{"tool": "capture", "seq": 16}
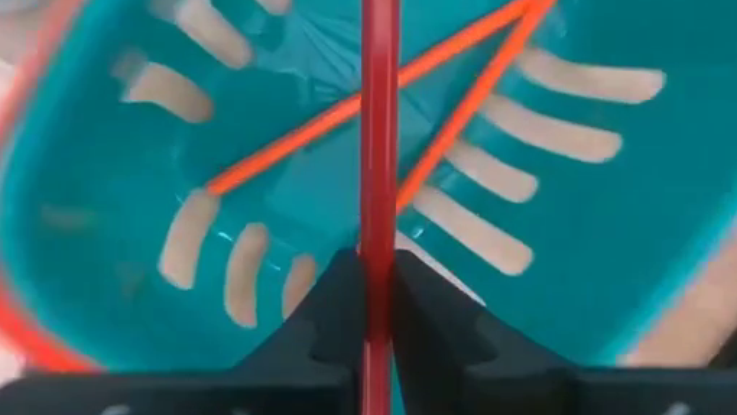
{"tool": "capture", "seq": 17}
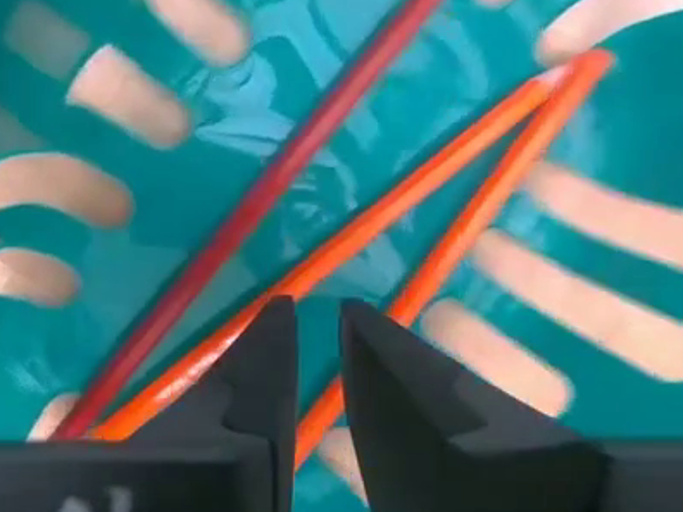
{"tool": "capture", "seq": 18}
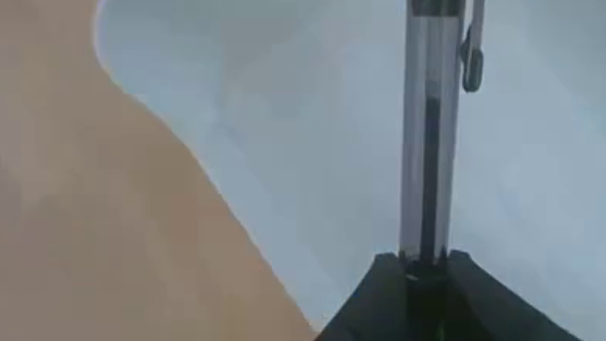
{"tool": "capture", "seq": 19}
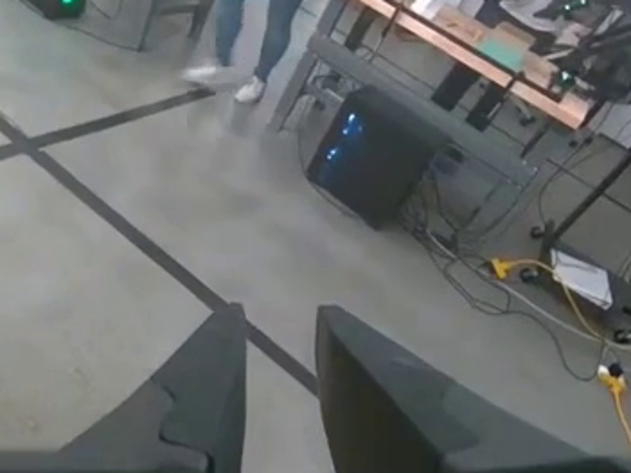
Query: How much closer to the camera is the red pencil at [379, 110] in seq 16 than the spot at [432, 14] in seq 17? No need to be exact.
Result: 34 mm
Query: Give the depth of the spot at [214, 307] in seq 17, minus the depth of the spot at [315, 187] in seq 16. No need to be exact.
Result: -86 mm
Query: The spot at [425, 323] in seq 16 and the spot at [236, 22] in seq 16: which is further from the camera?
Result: the spot at [236, 22] in seq 16
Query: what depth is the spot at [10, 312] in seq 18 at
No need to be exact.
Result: 252 mm
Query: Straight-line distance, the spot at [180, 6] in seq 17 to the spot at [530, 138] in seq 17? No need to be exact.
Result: 89 mm
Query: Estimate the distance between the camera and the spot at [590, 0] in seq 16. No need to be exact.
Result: 218 mm
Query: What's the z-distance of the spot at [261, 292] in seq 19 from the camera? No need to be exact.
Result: 2186 mm
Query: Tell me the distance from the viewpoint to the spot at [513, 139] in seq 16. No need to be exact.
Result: 234 mm
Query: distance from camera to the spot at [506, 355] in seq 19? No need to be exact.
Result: 2598 mm
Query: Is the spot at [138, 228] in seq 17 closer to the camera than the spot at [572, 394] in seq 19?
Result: yep
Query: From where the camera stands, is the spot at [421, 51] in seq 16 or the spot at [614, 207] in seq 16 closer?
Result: the spot at [614, 207] in seq 16
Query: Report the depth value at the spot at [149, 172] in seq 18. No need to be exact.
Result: 246 mm
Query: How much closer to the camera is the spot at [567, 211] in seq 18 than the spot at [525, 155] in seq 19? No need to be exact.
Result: 2598 mm
